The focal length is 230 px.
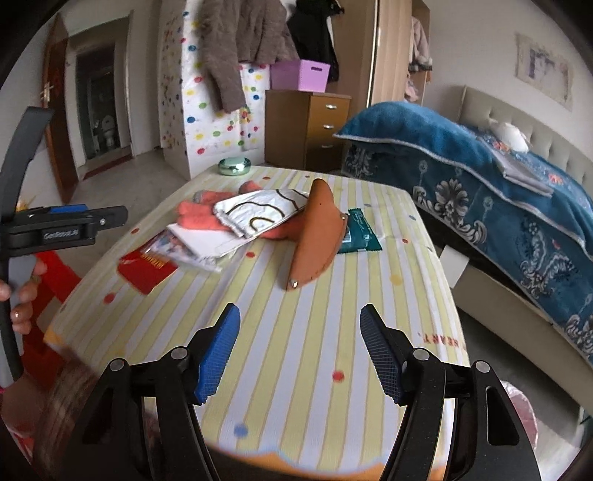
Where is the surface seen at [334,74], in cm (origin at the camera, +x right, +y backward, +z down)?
(24.9, -124.4, -124.8)

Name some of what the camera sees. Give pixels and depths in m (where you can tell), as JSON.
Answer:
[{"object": "blue bed", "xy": [500, 185]}, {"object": "yellow striped table", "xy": [334, 333], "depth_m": 0.180}, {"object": "silver-white wrapper", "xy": [259, 215], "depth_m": 0.257}, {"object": "orange pouch", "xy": [315, 237], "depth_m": 0.239}, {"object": "pink-lined bin", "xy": [519, 411]}, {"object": "red packet", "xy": [146, 268], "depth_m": 0.213}]

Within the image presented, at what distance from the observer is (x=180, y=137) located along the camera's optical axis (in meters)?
1.234

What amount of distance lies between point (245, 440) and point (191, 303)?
0.418 ft

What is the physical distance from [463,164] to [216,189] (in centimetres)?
48.8

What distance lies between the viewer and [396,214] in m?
0.347

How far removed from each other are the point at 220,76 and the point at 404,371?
4.588ft

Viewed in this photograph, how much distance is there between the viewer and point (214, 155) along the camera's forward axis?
1.364m

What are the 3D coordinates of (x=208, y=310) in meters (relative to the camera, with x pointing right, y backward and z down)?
(-0.080, -0.186, 0.052)

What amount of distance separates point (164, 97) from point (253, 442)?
2.030 meters

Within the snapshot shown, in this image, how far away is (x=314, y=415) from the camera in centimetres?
12.6

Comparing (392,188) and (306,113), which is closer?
(392,188)

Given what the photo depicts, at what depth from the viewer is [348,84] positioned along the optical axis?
1247mm

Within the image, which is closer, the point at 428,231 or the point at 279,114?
the point at 428,231

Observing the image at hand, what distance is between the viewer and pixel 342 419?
12.3 cm

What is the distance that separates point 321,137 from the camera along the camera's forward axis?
53.57 inches

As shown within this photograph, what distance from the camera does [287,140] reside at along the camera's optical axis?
141.6 centimetres

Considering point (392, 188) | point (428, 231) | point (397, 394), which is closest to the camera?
point (397, 394)
